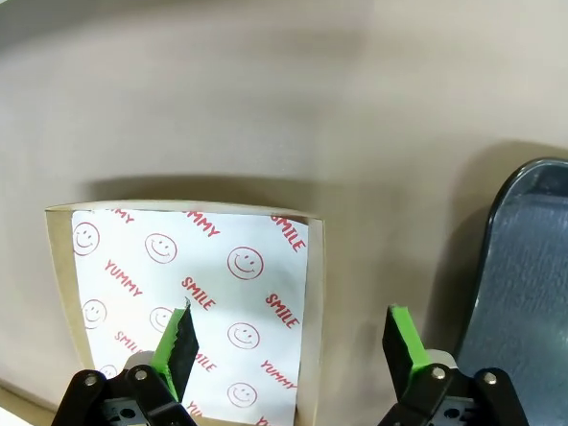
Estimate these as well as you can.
### Which is at less depth: pixel (90, 102) or pixel (60, 417)?
pixel (60, 417)

### In this picture, how far from the camera is pixel (246, 394)? A rough figure will do. Don't use digits.
nineteen centimetres

### How far does pixel (462, 13) lie from the point of view of this shot? A rough figure will do. Don't use digits.
thirteen centimetres

### How far away from the viewer does pixel (73, 319) sit? A rough figure will do. Don't use digits.
seventeen centimetres

### What's the depth to pixel (275, 139)? A rough figure will do. Don't use digits.
fifteen centimetres

### camera to pixel (275, 277) distance pls
A rough figure will do. Don't use digits.
seventeen centimetres

### If you measured straight from pixel (60, 417) to pixel (275, 139) with a ruler, what would you get? A rough figure will do. Don't use digits.
thirteen centimetres

